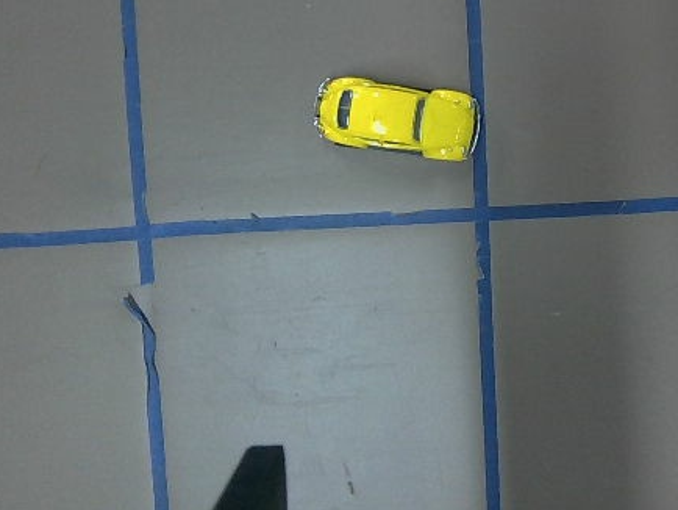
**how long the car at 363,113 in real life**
Approx. 4.4 inches

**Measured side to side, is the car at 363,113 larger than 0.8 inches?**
Yes

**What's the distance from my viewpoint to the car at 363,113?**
Approx. 18.8 inches

